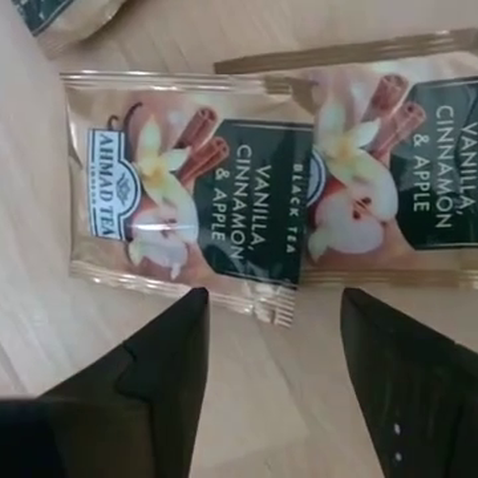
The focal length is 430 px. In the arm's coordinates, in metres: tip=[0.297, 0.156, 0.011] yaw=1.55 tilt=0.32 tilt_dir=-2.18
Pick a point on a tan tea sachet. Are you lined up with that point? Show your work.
Tan tea sachet: at (417, 177)
Spot straight below the gripper: (291, 299)
Offset right in the picture ≈ 0.031 m
Offset up in the picture ≈ 0.034 m
Picture right, in the arm's axes = (cos(yaw), sin(yaw)) = (cos(1.55), sin(1.55)) = (0.021, 1.000)
Picture up, in the arm's axes = (-sin(yaw), cos(yaw)) = (-1.000, 0.021)
Move = offset right · picture right + offset up · picture up = 0.031 · (0.021, 1.000) + 0.034 · (-1.000, 0.021) = (-0.033, 0.032) m
Target = tip + move = (0.297, 0.156) + (-0.033, 0.032) = (0.264, 0.188) m
Distance to move = √((-0.033)² + 0.032²) = 0.046 m
Lined up (within 0.02 m)? 0.046 ≥ 0.02, so no
